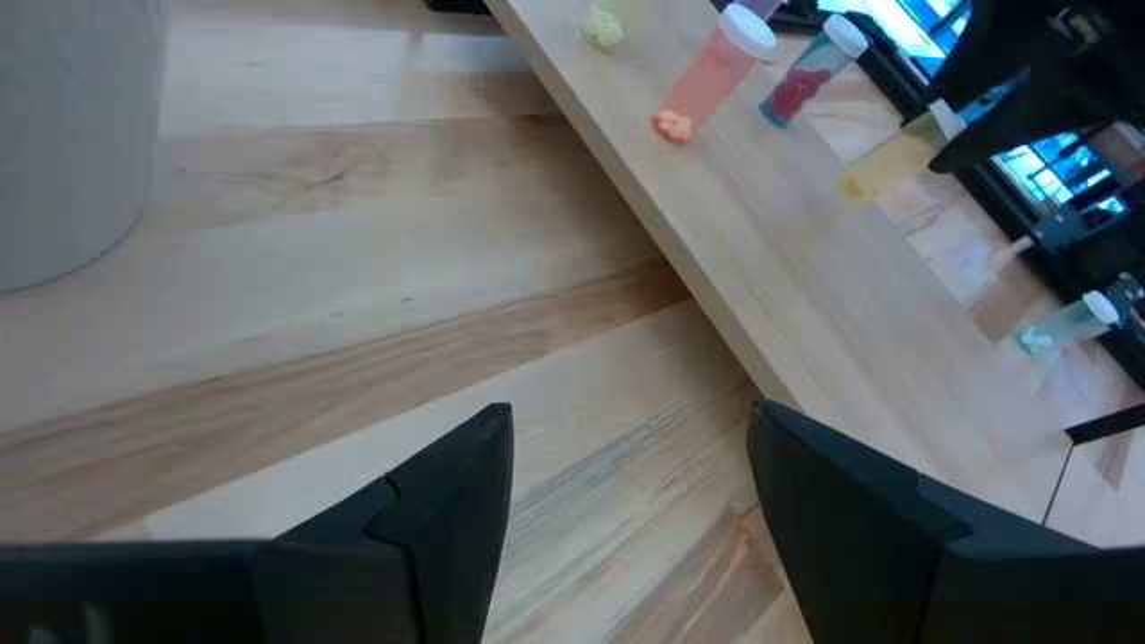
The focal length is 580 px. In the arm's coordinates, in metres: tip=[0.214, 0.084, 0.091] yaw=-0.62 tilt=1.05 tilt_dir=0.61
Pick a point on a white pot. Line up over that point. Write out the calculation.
White pot: at (81, 45)
Where the gripper would land: (446, 552)
Offset right in the image ≈ -0.121 m
Offset up in the image ≈ 0.077 m
Image right, in the arm's axes = (cos(yaw), sin(yaw)) = (cos(-0.62), sin(-0.62)) = (0.814, -0.581)
Image up, in the arm's axes = (-sin(yaw), cos(yaw)) = (0.581, 0.814)
Move = offset right × image right + offset up × image up = -0.121 × (0.814, -0.581) + 0.077 × (0.581, 0.814) = (-0.054, 0.133) m
Goal = tip + move = (0.214, 0.084) + (-0.054, 0.133) = (0.160, 0.217) m
Length of the move = √((-0.054)² + 0.133²) = 0.144 m
Lined up to begin with (within 0.02 m)? 0.144 ≥ 0.02, so no
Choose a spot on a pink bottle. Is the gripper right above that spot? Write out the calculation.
Pink bottle: at (741, 43)
Where the gripper would land: (446, 552)
Offset right in the image ≈ 0.068 m
Offset up in the image ≈ 0.192 m
Image right, in the arm's axes = (cos(yaw), sin(yaw)) = (cos(-0.62), sin(-0.62)) = (0.814, -0.581)
Image up, in the arm's axes = (-sin(yaw), cos(yaw)) = (0.581, 0.814)
Move = offset right × image right + offset up × image up = 0.068 × (0.814, -0.581) + 0.192 × (0.581, 0.814) = (0.167, 0.117) m
Goal = tip + move = (0.214, 0.084) + (0.167, 0.117) = (0.381, 0.201) m
Length of the move = √(0.167² + 0.117²) = 0.204 m
Lined up (within 0.02 m)? 0.204 ≥ 0.02, so no
